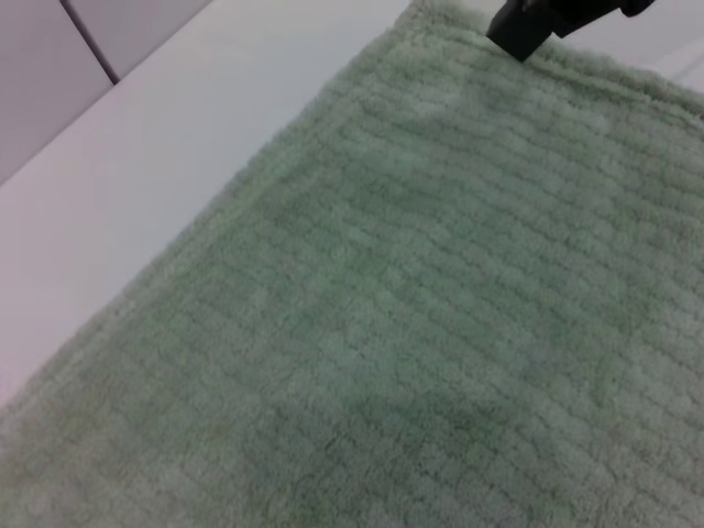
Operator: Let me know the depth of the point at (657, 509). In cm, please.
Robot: 20.9 cm.
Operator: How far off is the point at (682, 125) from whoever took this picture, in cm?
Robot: 27.6 cm.
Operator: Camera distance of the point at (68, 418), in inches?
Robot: 10.2 in.
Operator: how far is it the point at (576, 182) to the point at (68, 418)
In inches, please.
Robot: 8.7 in.
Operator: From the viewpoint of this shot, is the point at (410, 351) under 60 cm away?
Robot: Yes.
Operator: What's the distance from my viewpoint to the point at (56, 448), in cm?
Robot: 25.3 cm.
